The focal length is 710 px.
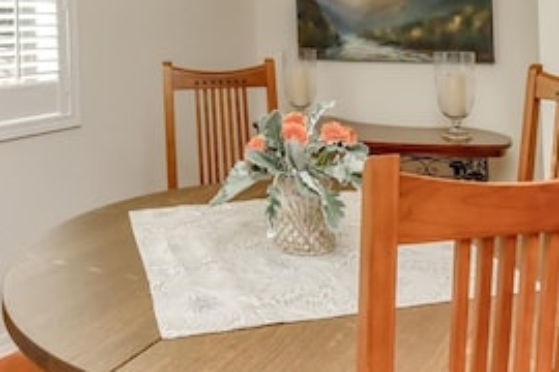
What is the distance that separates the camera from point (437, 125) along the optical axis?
364 centimetres

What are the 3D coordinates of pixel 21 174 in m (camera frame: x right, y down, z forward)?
(-0.99, -0.04, 2.68)

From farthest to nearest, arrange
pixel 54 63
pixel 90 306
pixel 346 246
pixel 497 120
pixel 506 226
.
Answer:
pixel 497 120
pixel 54 63
pixel 346 246
pixel 90 306
pixel 506 226

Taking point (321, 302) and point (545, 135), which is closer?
point (321, 302)

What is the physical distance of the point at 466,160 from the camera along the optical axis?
314 cm

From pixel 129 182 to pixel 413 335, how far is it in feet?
7.47

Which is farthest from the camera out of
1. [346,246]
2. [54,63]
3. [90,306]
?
[54,63]

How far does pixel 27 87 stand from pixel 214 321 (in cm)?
183

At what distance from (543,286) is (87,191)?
2.45 m

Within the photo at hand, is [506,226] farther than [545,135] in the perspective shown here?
No

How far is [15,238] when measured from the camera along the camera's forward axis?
8.81ft

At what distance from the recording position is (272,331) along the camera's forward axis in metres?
1.14

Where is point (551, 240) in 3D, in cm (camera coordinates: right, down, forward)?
(29, 6, 80)

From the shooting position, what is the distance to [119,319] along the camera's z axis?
118cm

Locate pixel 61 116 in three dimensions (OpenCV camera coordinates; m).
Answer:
(-0.89, -0.28, 2.83)

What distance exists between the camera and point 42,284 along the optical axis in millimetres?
1342

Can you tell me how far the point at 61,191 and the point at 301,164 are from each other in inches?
67.2

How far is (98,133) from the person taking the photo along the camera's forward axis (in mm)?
3020

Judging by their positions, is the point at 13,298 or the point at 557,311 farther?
the point at 13,298

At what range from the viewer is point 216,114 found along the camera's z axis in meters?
2.61

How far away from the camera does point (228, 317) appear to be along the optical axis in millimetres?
1187

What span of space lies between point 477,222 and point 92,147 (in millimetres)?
2462

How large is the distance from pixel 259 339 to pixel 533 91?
3.98 feet
